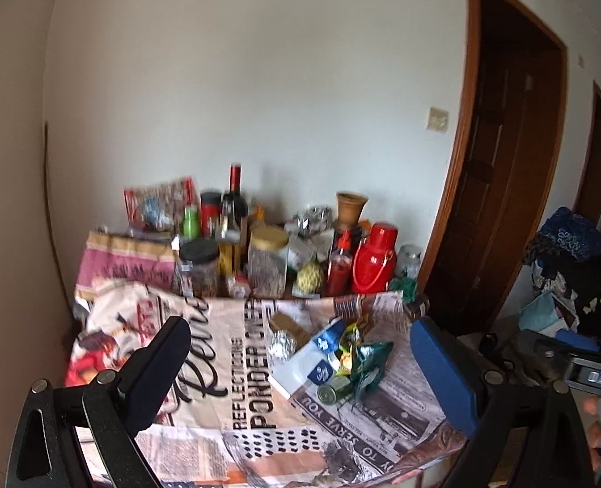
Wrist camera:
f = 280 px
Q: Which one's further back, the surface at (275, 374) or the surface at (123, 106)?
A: The more distant is the surface at (123, 106).
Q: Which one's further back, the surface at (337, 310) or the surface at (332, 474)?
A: The more distant is the surface at (337, 310).
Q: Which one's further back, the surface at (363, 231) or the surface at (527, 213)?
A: The more distant is the surface at (527, 213).
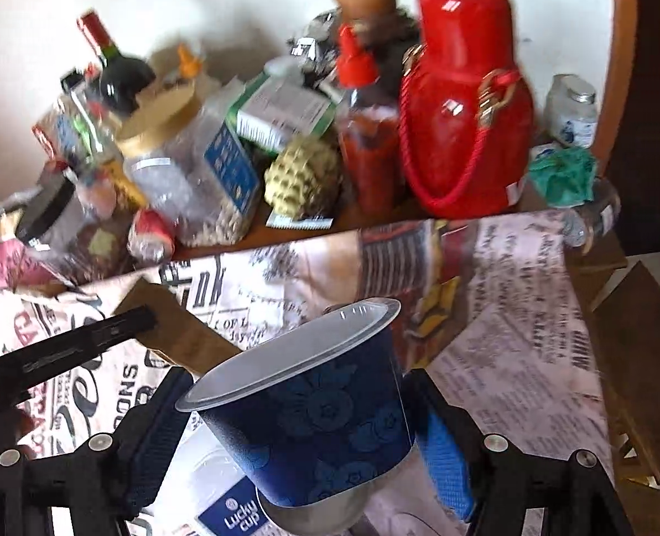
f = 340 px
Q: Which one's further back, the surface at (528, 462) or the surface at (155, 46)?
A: The more distant is the surface at (155, 46).
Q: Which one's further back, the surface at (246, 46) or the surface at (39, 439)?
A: The more distant is the surface at (246, 46).
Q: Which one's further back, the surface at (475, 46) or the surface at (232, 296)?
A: The more distant is the surface at (232, 296).
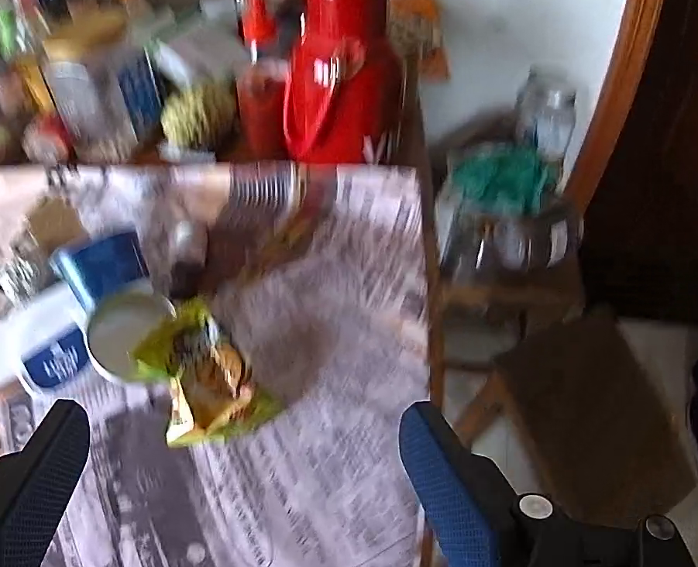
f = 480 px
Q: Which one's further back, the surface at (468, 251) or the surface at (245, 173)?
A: The more distant is the surface at (468, 251).
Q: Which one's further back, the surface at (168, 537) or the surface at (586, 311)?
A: The more distant is the surface at (586, 311).
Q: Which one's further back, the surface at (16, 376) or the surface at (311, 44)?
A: The more distant is the surface at (311, 44).
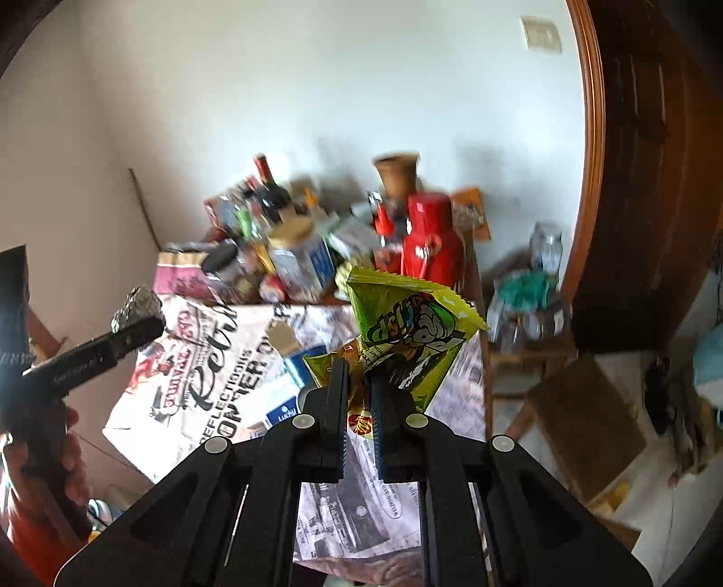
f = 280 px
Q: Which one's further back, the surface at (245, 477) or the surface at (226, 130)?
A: The more distant is the surface at (226, 130).
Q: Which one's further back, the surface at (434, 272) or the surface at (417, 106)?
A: The more distant is the surface at (417, 106).
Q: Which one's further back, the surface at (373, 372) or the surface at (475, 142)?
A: The more distant is the surface at (475, 142).
